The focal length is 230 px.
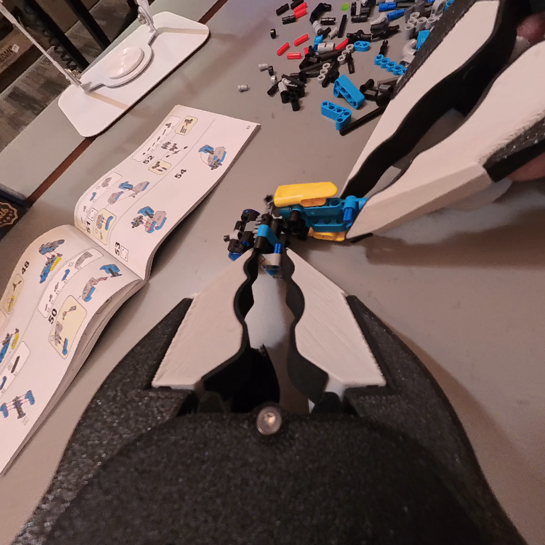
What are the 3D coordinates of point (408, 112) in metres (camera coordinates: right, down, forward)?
(0.065, -0.076, 0.109)

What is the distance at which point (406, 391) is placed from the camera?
0.061 metres

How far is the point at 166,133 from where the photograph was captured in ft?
0.852

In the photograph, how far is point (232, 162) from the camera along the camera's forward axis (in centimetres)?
21.7

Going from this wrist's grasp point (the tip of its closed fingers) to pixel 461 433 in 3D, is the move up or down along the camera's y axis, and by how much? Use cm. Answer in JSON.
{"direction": "down", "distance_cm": 5.2}

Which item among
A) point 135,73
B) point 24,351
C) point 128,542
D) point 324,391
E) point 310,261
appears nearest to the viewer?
point 128,542

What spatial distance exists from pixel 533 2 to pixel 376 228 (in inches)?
3.79

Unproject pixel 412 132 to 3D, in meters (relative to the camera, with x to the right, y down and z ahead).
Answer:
(0.070, -0.070, 0.115)

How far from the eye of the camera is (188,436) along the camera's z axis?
0.049 metres

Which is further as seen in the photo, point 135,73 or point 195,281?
point 135,73

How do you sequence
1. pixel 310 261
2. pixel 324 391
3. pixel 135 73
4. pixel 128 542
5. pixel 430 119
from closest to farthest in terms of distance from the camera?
1. pixel 128 542
2. pixel 324 391
3. pixel 430 119
4. pixel 310 261
5. pixel 135 73

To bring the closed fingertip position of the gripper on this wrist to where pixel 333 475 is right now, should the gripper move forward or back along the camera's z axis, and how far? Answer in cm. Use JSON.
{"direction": "back", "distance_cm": 10.9}

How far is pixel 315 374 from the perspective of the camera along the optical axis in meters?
0.068

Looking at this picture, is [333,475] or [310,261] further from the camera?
[310,261]

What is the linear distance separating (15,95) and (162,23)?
3.216m

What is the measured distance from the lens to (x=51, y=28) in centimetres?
116.3

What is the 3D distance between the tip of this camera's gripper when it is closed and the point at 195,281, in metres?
0.074

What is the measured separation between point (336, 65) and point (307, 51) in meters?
0.047

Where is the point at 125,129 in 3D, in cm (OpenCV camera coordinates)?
(-18.5, -18.1, 28.8)

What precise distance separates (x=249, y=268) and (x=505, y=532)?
0.105 meters

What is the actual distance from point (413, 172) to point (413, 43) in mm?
195

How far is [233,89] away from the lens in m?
0.257

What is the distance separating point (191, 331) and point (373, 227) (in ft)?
0.334

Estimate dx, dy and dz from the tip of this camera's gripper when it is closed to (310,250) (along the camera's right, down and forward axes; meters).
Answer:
(0.028, -0.002, 0.016)

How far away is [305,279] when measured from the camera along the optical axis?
0.344ft

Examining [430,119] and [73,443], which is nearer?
[73,443]

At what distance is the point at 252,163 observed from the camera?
0.212 m
